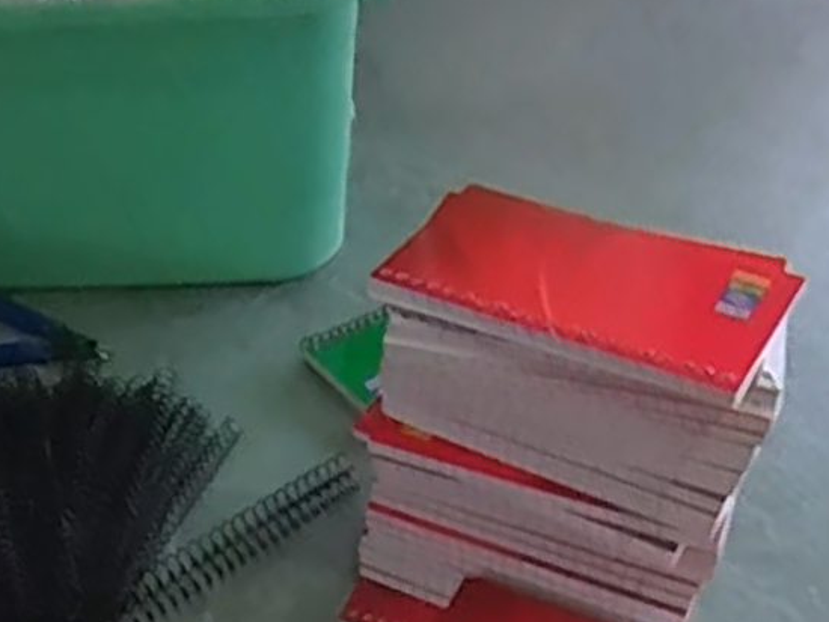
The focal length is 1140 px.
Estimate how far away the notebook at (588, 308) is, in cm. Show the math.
Endpoints: (415, 231), (776, 338)
Actual size ~ 13.5 cm
Apparent size = sqrt((776 - 415)**2 + (338 - 231)**2) = 377 px
Distance = focal length * actual size / apparent size = 1140 * 13.5 / 377 = 40.8 cm
